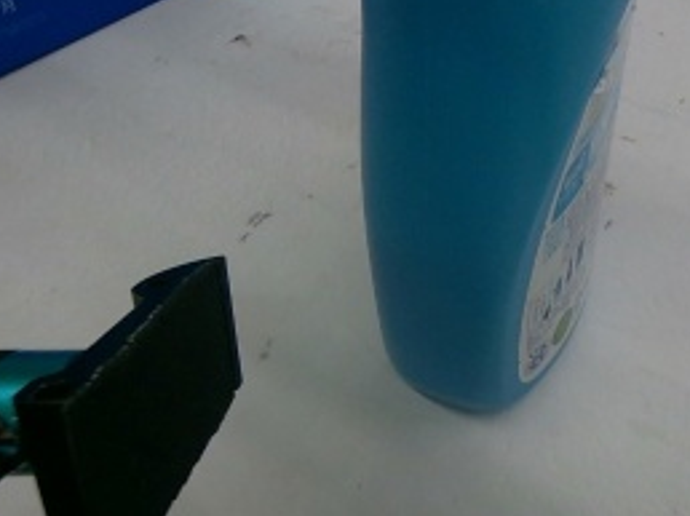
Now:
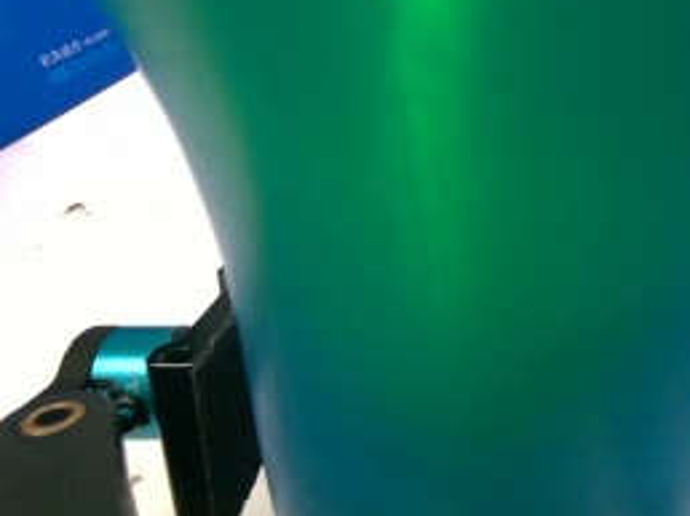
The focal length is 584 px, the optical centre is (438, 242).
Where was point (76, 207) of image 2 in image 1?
[240, 38]
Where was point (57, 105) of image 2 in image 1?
out of view
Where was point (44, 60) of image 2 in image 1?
out of view
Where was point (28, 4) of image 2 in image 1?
out of view
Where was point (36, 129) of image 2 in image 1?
out of view
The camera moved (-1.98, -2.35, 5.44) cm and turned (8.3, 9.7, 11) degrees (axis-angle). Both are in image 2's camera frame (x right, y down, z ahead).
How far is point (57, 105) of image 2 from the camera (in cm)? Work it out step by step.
Match in image 1: out of view, so can't triangulate
Depth by eye ≈ 31.1 cm
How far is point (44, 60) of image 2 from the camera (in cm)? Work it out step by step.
Match in image 1: out of view, so can't triangulate
Depth by eye ≈ 29.9 cm
